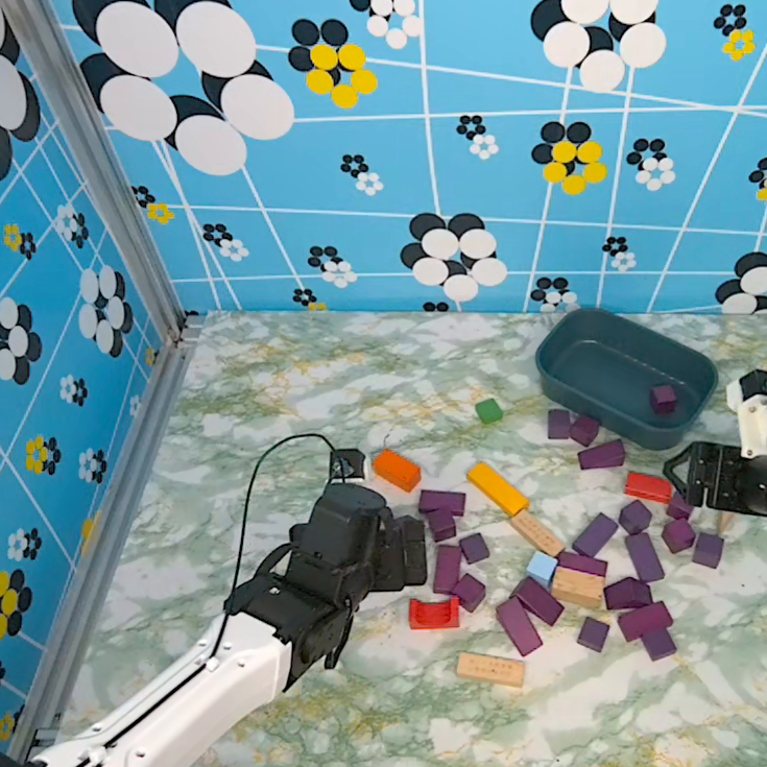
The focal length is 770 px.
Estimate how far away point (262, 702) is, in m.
0.57
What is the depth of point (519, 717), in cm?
85.0
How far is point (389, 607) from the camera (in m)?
0.93
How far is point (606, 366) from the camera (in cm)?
116.8
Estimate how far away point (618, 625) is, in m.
0.91
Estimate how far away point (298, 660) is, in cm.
60.8
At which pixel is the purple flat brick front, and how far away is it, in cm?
(633, 622), 91.7 cm
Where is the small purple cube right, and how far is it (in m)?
(657, 643), 0.894 m
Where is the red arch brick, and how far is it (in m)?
(422, 616), 0.898 m
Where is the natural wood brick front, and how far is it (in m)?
(479, 666), 0.871 m
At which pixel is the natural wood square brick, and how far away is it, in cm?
(570, 586), 91.8 cm
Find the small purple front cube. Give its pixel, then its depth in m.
(592, 636), 0.899 m
